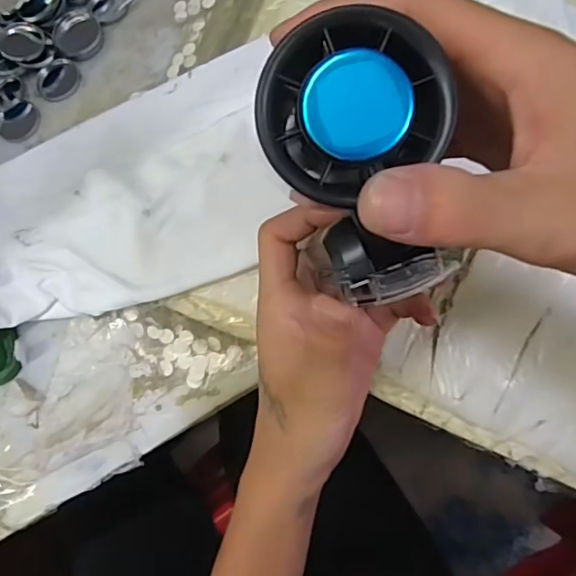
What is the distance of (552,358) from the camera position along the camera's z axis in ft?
1.05

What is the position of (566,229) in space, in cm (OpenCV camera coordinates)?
(7.5, -1.7, 15.9)

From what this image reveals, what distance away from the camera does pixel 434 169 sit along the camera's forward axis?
0.490 ft

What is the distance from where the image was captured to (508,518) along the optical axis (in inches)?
39.13

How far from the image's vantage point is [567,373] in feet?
1.05

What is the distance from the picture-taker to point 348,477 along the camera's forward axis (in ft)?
1.62

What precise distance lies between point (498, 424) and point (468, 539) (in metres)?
0.82

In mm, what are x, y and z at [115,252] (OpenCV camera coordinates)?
(-104, -21, 307)

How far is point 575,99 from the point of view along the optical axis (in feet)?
0.53

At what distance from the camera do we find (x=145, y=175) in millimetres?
313

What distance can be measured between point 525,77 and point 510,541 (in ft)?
3.37

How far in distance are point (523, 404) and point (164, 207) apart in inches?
9.07

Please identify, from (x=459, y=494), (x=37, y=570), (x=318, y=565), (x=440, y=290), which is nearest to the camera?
(x=440, y=290)

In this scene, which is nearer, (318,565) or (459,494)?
(318,565)

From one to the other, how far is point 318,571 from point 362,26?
0.44m

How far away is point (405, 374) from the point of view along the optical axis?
0.32 metres

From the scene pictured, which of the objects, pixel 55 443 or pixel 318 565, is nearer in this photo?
pixel 55 443

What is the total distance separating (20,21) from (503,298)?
0.36m

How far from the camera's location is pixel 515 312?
0.32 metres

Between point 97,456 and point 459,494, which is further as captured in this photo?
point 459,494

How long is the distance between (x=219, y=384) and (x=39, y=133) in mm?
212

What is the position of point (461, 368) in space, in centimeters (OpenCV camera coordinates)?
(9.3, 4.4, 31.5)

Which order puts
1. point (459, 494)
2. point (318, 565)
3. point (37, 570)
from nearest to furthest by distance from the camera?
point (318, 565)
point (37, 570)
point (459, 494)
